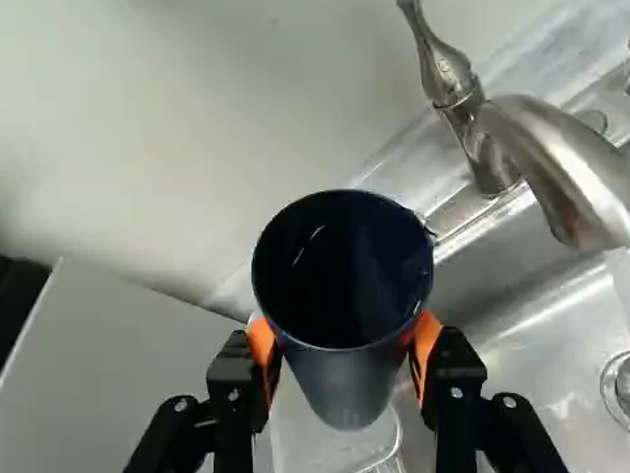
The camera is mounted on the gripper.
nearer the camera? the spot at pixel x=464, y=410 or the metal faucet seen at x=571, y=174 the spot at pixel x=464, y=410
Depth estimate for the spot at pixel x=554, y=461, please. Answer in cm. about 8.7 cm
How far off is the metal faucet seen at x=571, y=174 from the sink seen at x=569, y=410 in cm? about 41.9 cm
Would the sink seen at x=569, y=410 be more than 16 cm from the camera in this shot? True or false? true
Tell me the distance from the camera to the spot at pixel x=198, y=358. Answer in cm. about 47.1 cm
